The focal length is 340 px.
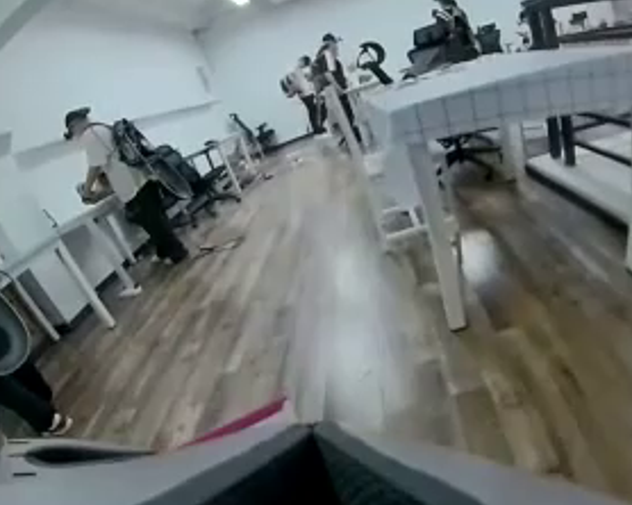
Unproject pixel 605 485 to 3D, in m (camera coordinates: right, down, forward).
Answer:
(0.624, 0.501, 0.521)

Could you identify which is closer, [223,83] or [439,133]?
[439,133]

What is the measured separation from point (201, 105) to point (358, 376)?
18.679 ft

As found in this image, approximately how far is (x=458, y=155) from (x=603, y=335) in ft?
5.74

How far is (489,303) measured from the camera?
1.17 metres

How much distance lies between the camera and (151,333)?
6.296ft

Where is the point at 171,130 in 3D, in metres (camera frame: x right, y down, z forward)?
(-2.072, -1.750, 4.602)

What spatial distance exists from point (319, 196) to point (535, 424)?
100.86 inches

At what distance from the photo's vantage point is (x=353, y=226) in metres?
2.20

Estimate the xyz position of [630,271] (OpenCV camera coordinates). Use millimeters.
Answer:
(1128, 66, 981)

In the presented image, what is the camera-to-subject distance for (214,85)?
5.97 metres

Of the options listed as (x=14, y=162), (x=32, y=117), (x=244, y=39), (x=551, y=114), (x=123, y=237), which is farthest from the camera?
(x=244, y=39)

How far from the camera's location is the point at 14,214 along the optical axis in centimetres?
213.5

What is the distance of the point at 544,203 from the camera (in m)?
1.59

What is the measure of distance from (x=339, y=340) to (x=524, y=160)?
1675mm

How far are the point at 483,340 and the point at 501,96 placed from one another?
73.3cm

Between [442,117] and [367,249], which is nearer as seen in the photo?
[442,117]

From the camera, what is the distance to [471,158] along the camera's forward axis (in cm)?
220.8

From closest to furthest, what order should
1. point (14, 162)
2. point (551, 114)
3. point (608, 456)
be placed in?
1. point (608, 456)
2. point (551, 114)
3. point (14, 162)

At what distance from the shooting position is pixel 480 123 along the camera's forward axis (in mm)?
777

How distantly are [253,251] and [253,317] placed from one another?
0.86 metres

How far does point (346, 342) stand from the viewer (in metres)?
1.28

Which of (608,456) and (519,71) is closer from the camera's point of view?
(608,456)
